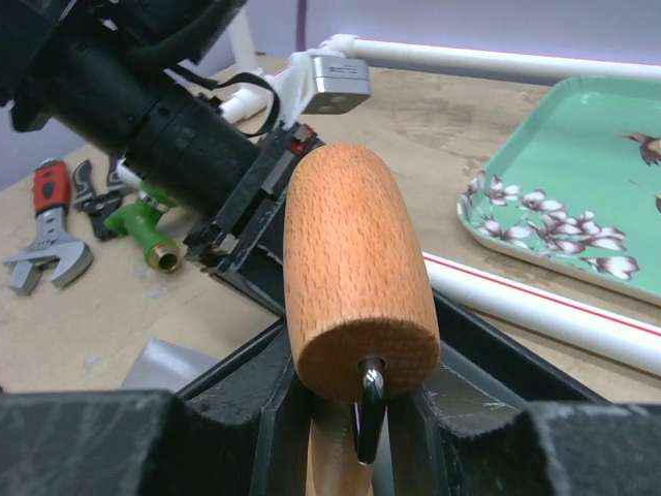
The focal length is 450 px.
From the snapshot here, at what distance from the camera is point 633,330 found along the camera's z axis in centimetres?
23.1

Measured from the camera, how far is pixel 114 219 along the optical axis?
41.8cm

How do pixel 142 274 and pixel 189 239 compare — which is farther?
pixel 142 274

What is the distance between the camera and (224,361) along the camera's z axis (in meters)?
0.270

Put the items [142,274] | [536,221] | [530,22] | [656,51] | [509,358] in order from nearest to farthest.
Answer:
[509,358] → [536,221] → [142,274] → [656,51] → [530,22]

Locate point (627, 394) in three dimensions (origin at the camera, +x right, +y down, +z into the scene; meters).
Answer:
(0.162, 0.080, 0.233)

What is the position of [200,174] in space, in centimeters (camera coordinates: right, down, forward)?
(-6.9, -4.0, 24.6)

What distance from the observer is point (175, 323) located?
33.5 cm

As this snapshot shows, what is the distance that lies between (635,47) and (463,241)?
342mm

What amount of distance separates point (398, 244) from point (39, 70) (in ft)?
0.685

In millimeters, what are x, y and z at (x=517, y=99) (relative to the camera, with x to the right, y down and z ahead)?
(216, -171, 505)

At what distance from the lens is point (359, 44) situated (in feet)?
2.164

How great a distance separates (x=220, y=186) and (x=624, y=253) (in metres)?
0.274

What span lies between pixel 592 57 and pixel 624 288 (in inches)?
14.05

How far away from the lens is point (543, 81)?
52.2 centimetres

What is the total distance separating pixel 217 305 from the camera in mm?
342

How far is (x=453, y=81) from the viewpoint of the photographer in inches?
22.35

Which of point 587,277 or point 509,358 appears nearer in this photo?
point 509,358

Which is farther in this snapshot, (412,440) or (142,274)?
(142,274)

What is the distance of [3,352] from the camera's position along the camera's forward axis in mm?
345

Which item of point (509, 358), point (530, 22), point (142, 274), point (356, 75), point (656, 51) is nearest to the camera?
point (509, 358)

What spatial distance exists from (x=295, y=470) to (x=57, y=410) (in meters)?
0.057

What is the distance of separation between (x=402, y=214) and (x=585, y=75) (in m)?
0.501
